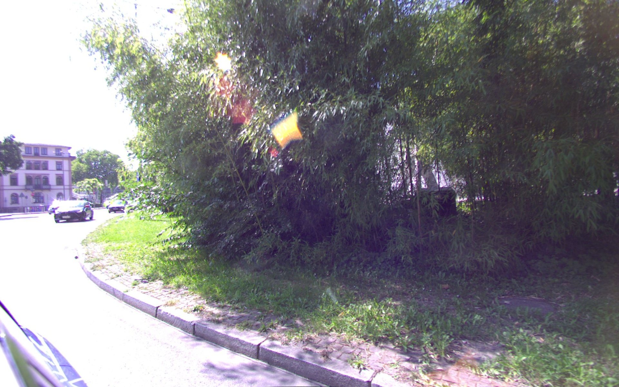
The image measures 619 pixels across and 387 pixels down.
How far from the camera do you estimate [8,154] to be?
34377mm

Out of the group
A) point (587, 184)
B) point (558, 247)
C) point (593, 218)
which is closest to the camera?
point (587, 184)

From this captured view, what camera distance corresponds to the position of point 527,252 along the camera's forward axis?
437 cm

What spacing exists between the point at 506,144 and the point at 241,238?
188 inches

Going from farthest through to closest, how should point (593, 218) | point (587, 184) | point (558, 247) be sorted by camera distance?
point (558, 247), point (593, 218), point (587, 184)

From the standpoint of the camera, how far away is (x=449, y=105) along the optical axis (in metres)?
4.58

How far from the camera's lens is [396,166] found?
4572 mm

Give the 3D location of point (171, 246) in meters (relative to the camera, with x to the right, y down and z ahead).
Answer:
(-3.52, 1.38, 8.48)

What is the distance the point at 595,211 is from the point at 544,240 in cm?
98

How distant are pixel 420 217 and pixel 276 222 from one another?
2.66 meters

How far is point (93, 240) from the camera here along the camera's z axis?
10403 mm

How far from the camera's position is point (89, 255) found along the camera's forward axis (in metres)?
7.76

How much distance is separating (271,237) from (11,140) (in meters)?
42.3

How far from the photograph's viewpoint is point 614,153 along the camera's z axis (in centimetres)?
374

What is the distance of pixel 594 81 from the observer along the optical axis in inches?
166

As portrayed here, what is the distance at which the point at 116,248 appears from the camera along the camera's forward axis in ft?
27.0

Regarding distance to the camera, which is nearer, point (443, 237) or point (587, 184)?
point (587, 184)

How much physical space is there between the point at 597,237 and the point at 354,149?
4401 millimetres

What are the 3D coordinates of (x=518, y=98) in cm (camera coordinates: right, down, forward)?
(343, -146, 516)

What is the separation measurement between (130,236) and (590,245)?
12.1 m

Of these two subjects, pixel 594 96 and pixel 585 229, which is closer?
pixel 585 229

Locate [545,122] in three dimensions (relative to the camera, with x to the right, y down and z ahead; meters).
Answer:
(4.08, -1.16, 5.46)
